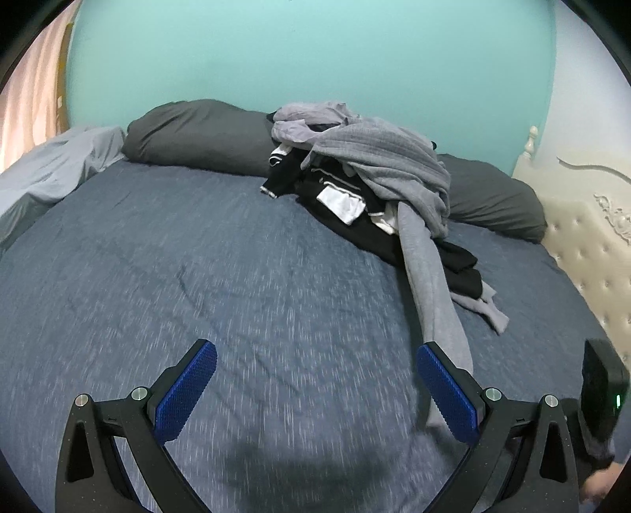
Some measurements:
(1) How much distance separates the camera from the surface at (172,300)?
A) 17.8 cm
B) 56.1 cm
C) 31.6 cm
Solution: C) 31.6 cm
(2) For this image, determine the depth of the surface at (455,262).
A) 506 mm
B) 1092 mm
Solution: A) 506 mm
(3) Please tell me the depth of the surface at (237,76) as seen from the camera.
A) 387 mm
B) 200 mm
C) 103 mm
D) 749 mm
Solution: D) 749 mm
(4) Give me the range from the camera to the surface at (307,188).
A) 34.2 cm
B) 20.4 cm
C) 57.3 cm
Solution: C) 57.3 cm
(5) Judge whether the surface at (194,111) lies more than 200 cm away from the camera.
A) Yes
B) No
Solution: B) No
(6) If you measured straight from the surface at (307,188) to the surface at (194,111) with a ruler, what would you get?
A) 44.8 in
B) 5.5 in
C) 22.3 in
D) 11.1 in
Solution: C) 22.3 in
